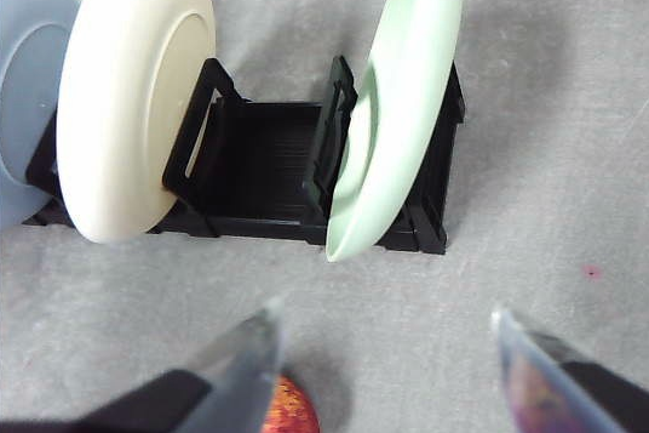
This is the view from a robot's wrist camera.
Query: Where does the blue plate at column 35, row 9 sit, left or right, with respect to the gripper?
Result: left
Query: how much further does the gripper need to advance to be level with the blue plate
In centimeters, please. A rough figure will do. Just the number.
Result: 27
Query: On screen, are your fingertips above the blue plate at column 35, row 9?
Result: no
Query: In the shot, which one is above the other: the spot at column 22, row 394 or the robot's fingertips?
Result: the robot's fingertips
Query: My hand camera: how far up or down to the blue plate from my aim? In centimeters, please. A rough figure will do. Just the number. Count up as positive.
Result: 7
